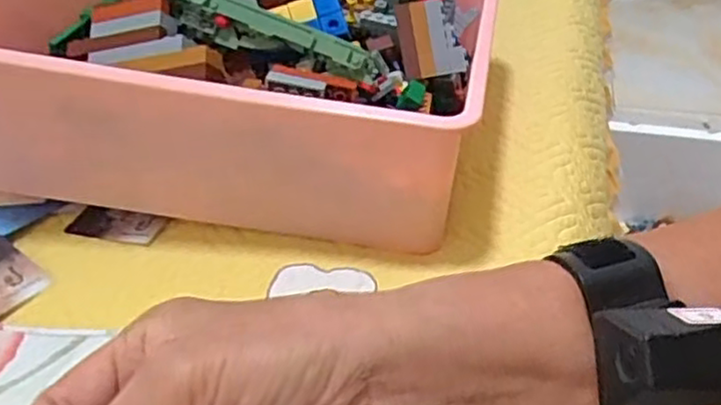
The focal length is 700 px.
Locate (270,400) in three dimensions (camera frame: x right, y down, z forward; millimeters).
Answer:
(-25, 59, 224)

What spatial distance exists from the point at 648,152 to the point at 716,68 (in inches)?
29.41

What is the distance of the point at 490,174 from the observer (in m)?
0.481

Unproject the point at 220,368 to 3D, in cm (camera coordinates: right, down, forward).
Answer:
(-4.0, 4.9, 22.4)

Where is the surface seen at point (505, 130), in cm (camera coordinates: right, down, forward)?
(11.0, -5.4, 51.5)

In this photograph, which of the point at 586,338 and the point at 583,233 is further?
the point at 583,233

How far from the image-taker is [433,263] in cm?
42.1

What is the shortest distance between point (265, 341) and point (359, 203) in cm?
18.9

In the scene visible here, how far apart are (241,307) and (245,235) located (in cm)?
19.4

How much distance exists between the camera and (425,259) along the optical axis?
42.7 cm

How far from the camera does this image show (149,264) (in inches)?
17.29

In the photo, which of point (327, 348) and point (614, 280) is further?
point (614, 280)

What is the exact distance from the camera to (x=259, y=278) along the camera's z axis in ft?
1.384

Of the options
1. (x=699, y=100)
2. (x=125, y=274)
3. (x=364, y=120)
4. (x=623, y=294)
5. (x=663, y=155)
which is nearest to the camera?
(x=623, y=294)

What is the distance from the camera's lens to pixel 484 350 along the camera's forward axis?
0.789ft

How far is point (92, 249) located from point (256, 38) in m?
0.160

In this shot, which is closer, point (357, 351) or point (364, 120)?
point (357, 351)

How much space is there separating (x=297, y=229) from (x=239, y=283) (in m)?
0.046

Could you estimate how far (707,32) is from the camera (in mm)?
1606

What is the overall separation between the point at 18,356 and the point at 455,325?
0.256 m

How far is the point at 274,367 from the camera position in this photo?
0.737ft

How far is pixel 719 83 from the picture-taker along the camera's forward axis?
1437 mm

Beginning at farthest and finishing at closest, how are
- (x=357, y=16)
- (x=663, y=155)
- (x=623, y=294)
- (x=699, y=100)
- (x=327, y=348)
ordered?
(x=699, y=100) → (x=663, y=155) → (x=357, y=16) → (x=623, y=294) → (x=327, y=348)
